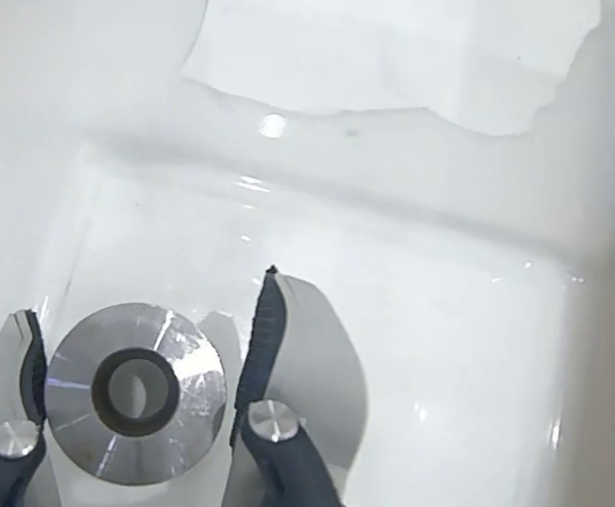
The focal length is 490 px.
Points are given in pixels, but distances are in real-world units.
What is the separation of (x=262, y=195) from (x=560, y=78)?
0.084 m

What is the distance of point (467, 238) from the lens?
183 mm

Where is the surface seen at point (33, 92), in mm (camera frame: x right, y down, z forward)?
(-70, -43, 119)

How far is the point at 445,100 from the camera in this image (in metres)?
0.127

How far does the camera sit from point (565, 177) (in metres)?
0.151

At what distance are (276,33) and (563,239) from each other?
120 millimetres

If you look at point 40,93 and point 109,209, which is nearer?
point 40,93

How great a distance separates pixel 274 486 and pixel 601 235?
0.142 metres

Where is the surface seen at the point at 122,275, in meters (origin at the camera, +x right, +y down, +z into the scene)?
(-0.058, 0.006, 0.148)

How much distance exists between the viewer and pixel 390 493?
15.6cm

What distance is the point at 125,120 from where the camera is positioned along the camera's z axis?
5.84 inches

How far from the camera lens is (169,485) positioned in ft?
0.448

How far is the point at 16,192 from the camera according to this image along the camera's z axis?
0.436ft

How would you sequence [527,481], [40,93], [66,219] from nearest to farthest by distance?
[40,93]
[66,219]
[527,481]

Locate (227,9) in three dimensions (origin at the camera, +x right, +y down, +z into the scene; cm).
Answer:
(-1.7, -5.0, 10.6)

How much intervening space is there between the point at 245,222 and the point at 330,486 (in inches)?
3.93

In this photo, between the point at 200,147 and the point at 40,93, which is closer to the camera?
the point at 40,93

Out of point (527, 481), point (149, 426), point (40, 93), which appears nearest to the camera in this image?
point (149, 426)

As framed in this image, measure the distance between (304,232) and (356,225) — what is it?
0.058ft

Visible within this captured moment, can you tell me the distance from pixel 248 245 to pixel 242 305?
0.020m

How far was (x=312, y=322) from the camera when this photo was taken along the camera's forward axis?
0.107m

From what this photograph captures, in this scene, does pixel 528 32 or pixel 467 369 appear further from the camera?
pixel 467 369

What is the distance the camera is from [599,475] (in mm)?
159
